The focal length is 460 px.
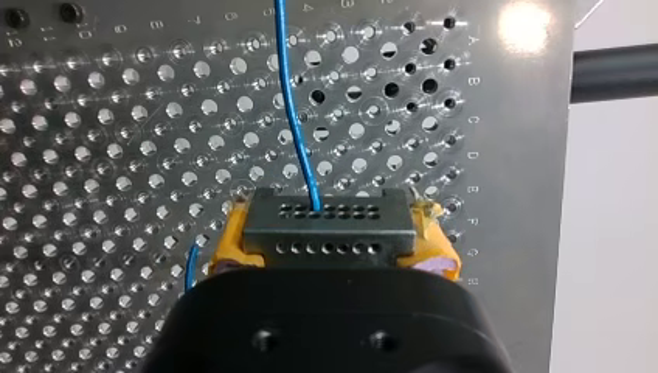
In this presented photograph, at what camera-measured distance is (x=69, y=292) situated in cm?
30.9

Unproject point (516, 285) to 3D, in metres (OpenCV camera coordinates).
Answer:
(0.116, 0.058, 0.288)

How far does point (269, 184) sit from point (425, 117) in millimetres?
98

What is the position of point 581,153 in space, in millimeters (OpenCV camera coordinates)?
(157, -24, 290)

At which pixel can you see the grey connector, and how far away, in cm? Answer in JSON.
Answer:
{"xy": [326, 223], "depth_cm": 11.8}

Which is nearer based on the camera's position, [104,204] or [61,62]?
[61,62]

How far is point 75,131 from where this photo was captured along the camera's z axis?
0.884 ft

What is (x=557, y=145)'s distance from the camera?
25.6 centimetres

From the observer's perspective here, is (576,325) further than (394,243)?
Yes

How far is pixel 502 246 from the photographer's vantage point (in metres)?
0.279

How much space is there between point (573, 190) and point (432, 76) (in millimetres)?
129

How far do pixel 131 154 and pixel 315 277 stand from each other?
0.222 m

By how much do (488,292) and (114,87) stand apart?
0.252 m

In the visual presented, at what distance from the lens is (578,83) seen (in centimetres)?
27.1

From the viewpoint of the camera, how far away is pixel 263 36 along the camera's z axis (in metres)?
0.245

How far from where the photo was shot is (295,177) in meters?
0.272

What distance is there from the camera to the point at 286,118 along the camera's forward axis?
261 millimetres

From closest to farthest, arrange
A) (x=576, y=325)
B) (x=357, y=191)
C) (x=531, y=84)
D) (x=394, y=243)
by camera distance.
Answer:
1. (x=394, y=243)
2. (x=531, y=84)
3. (x=357, y=191)
4. (x=576, y=325)

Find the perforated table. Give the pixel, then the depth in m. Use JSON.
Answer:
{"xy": [117, 156], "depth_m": 0.273}
